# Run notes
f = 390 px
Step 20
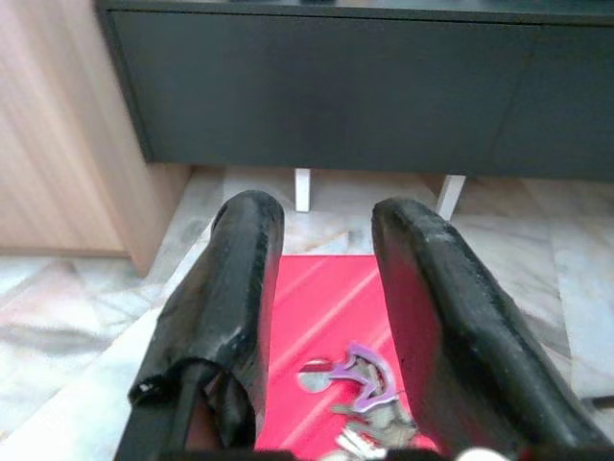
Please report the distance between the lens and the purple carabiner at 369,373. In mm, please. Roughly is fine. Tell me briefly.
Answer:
Depth: 294 mm.
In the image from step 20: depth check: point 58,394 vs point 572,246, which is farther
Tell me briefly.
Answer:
Looks like point 572,246.
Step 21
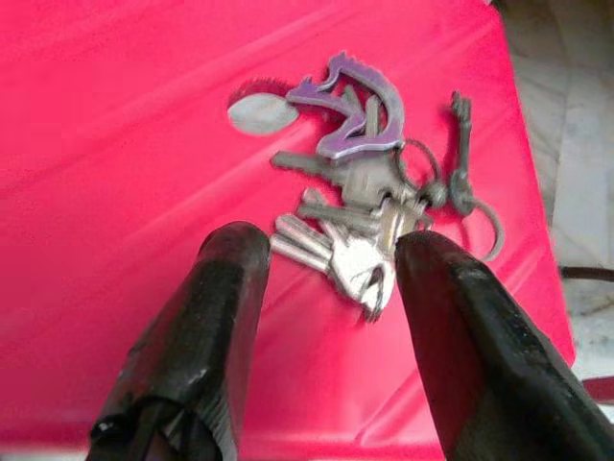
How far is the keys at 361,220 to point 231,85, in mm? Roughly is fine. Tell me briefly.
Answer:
They're about 81 mm apart.
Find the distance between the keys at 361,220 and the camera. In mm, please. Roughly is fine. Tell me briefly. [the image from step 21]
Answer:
It's roughly 142 mm from the lens.
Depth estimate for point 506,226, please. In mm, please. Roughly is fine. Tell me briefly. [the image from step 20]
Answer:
About 1089 mm from the camera.
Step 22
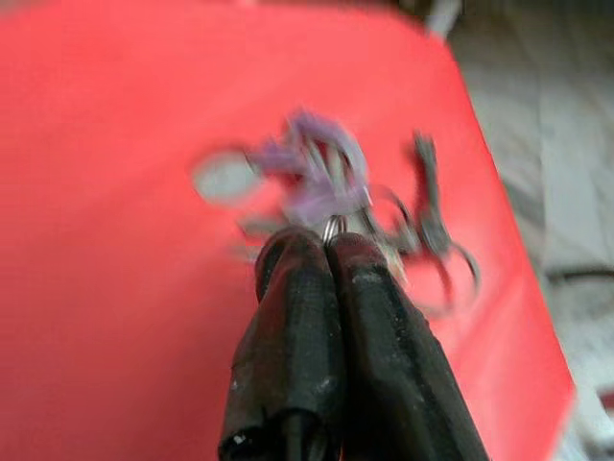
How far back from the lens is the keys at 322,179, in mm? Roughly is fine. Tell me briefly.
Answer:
Maybe 154 mm.
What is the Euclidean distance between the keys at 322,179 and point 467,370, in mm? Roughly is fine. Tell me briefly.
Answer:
86 mm
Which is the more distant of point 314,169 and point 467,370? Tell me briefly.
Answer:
Point 314,169 lies farther out.
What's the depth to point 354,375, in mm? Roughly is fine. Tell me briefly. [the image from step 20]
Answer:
It's roughly 294 mm from the lens.
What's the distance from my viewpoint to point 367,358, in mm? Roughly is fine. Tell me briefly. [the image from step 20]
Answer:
Depth: 302 mm.
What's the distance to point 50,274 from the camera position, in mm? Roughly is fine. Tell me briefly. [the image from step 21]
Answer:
The camera is 118 mm from point 50,274.
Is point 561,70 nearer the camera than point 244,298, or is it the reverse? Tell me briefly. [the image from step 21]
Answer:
It looks like point 244,298 is nearer.
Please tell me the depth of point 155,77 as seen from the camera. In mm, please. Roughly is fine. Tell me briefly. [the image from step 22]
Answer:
Depth: 163 mm.
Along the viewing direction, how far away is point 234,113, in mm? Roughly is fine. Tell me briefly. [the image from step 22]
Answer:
About 159 mm from the camera.
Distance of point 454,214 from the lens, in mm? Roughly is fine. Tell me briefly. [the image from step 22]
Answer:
Maybe 153 mm.
